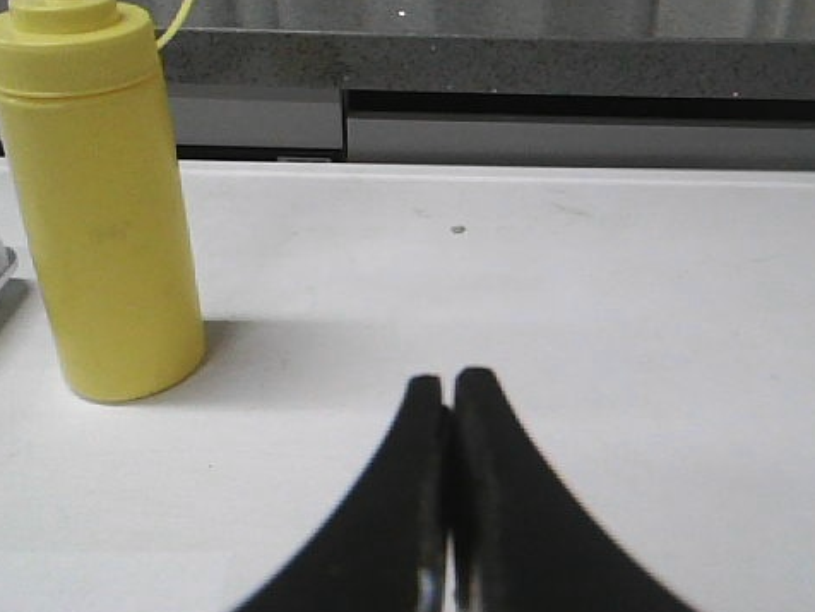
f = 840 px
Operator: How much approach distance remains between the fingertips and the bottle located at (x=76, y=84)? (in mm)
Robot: 205 mm
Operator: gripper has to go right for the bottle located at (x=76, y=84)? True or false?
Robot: false
